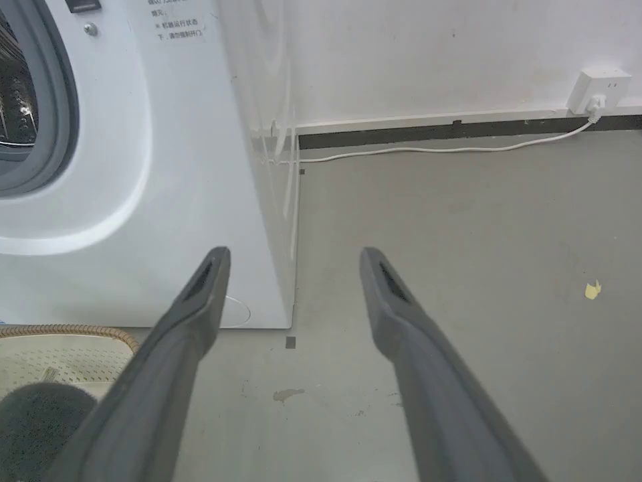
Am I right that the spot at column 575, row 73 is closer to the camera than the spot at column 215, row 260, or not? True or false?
false

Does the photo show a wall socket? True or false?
true

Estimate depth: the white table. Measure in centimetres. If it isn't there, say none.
none

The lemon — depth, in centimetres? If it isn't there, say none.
none

